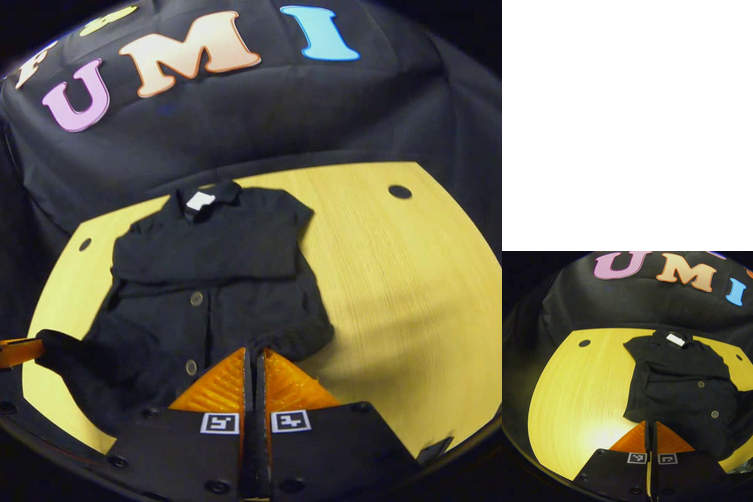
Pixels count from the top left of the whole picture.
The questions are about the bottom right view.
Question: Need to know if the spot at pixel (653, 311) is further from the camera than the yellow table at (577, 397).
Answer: yes

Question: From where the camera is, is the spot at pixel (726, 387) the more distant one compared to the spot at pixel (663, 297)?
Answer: no

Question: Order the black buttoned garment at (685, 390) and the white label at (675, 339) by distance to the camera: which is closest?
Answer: black buttoned garment

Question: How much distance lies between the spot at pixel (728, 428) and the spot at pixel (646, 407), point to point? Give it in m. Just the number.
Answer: 0.242

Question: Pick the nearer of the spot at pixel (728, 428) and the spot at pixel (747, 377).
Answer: spot at pixel (728, 428)

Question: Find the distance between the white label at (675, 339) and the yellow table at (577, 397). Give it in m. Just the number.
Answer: 0.441

